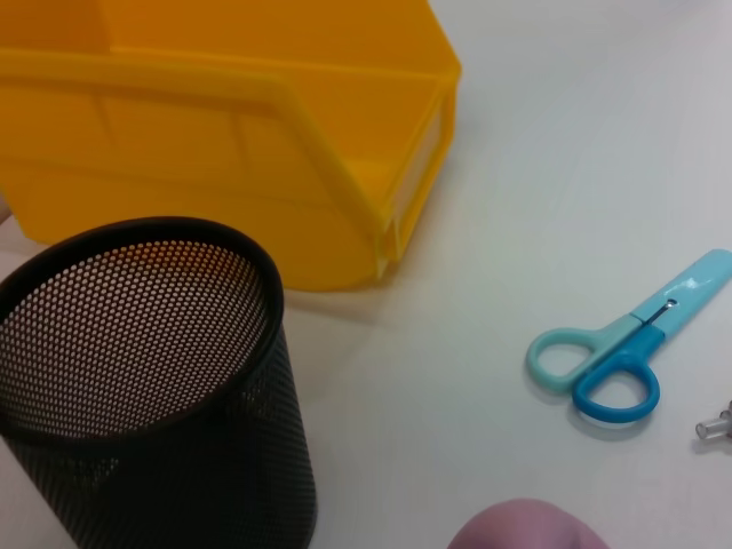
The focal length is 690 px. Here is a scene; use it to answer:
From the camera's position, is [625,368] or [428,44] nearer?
[625,368]

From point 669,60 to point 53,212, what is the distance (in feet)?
1.305

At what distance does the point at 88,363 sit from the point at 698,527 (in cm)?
20.8

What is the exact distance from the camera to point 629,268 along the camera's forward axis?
330 millimetres

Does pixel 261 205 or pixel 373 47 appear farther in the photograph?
pixel 373 47

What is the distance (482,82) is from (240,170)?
0.247 m

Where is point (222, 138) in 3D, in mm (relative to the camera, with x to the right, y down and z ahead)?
(-53, -54, 273)

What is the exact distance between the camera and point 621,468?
254mm

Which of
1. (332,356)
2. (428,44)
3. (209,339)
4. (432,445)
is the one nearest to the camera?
(209,339)

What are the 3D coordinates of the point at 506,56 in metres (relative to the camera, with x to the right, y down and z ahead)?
(0.105, -0.157, 0.496)

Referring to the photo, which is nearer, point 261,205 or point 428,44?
point 261,205

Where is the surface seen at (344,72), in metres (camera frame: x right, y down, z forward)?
(-0.007, -0.109, 0.371)

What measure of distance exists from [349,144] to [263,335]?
0.793ft

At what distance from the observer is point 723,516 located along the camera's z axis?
23.8 centimetres

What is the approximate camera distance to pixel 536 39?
0.512 m

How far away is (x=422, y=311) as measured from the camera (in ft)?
1.051

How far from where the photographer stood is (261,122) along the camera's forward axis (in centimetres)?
26.1

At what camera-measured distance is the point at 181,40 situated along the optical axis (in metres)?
0.393

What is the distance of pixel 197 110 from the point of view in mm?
266

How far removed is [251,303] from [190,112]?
96mm

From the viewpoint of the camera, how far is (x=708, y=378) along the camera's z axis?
28.0cm

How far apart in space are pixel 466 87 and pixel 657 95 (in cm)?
11.9

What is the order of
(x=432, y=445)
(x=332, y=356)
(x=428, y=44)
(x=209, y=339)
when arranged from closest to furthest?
(x=209, y=339), (x=432, y=445), (x=332, y=356), (x=428, y=44)
